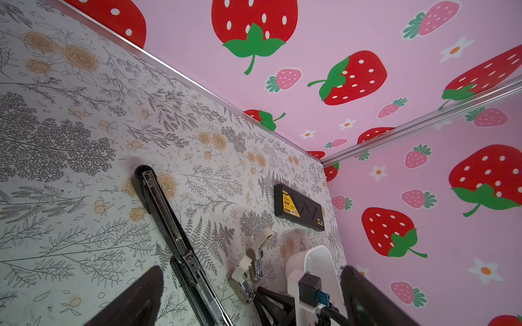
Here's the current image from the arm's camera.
Q: Sideways, where's the yellow label at x=289, y=207 compared to the fingertips (centimetres)? Tell me briefly.
A: Best guess: 10.5cm right.
Q: Would the yellow label at x=289, y=207 remain out ahead of the end effector after it moves 20cm forward? (Y/N)
A: Y
